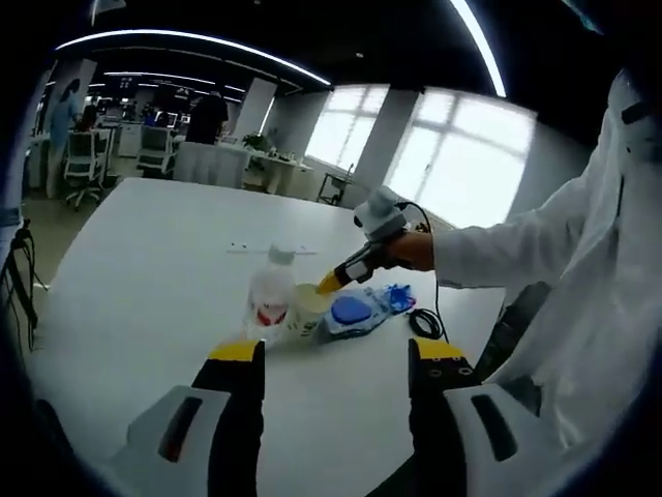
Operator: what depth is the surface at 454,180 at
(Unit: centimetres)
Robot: 227.9 centimetres
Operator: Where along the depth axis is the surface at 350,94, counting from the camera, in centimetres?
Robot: 364.9 centimetres
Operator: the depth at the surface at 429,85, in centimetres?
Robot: 234.6 centimetres
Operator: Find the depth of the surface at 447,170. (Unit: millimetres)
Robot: 2343 millimetres
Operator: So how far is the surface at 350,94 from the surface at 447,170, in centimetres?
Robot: 272.3 centimetres
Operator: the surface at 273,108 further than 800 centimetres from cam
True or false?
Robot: false
